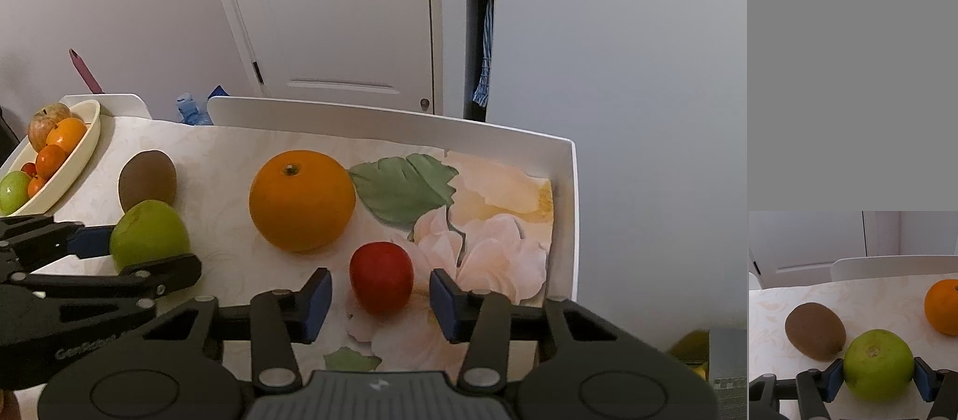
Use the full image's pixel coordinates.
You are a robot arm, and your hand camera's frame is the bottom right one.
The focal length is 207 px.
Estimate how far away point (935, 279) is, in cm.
24.2
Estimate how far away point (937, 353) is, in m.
0.185
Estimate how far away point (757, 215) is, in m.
0.940
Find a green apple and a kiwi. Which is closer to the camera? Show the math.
Green apple: pixel (878, 364), depth ≈ 12.4 cm
Kiwi: pixel (814, 331), depth ≈ 16.9 cm
Comparison: 12.4 < 16.9
Closer: green apple
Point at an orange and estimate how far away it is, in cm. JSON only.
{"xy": [953, 307], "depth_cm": 17.4}
